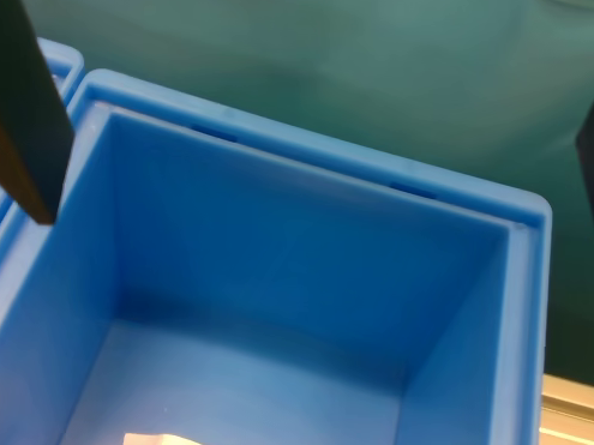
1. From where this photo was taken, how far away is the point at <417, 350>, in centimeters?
I'd say 31.3 centimeters.
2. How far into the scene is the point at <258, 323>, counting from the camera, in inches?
Estimated at 12.8 inches.
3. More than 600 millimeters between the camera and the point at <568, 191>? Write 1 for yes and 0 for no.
0
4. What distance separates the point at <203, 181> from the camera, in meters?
Around 0.243 meters.
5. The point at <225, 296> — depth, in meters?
About 0.310 meters from the camera.
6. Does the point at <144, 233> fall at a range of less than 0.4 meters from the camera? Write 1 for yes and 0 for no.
1
